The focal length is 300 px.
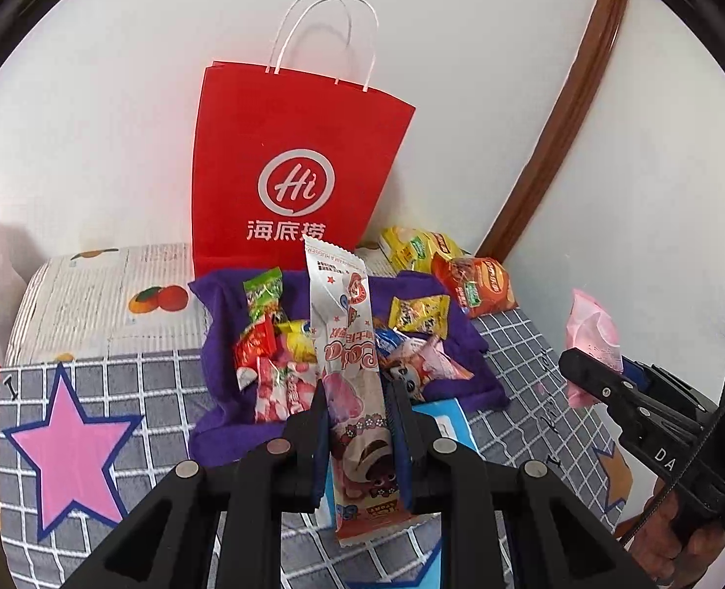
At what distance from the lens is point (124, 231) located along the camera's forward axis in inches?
13.43

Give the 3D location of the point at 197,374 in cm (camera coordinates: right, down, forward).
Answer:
(-17.0, 8.1, 27.0)

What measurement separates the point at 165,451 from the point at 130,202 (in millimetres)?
335

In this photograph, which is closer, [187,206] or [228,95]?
[228,95]

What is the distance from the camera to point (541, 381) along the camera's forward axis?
441mm

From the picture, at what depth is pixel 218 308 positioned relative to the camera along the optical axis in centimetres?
30.1

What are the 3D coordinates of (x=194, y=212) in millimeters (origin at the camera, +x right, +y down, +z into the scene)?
(-180, -91, 281)

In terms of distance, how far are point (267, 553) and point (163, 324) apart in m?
0.336

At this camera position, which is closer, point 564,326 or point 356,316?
point 356,316

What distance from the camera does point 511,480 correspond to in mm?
63

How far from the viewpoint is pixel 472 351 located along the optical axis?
1.280 feet

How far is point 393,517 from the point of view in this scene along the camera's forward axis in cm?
9.2

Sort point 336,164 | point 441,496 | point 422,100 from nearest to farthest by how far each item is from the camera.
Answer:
point 441,496, point 336,164, point 422,100

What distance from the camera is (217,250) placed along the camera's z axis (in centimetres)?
33.0

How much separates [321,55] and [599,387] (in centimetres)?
44.7

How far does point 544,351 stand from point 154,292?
0.664 meters

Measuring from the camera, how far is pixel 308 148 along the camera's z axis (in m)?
0.280

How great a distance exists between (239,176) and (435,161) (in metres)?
0.377

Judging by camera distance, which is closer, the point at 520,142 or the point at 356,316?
the point at 356,316

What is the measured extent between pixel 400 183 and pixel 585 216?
44.3cm

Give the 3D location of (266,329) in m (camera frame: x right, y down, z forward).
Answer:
(-0.092, 0.033, 0.277)

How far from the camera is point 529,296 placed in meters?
0.696

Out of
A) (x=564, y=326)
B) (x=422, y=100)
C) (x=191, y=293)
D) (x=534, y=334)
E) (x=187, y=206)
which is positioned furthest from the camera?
(x=564, y=326)
